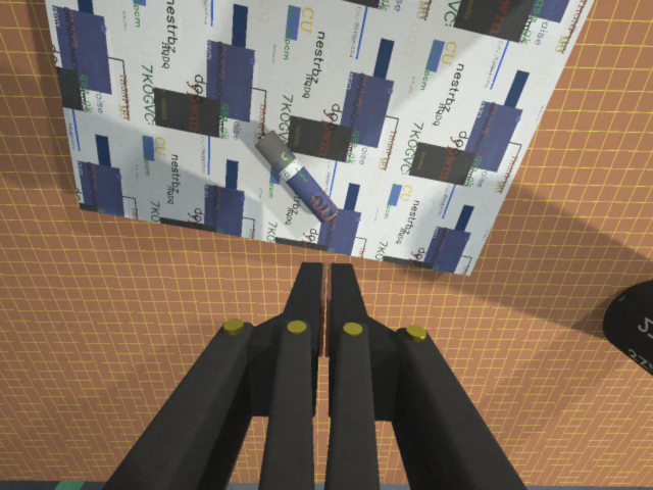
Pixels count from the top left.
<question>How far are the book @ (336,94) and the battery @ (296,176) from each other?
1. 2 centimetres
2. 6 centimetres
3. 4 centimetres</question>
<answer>3</answer>
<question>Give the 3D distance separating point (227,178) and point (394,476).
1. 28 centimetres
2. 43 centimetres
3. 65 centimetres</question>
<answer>1</answer>
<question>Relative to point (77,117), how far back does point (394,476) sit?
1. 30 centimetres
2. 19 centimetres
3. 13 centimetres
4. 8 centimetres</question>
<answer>3</answer>
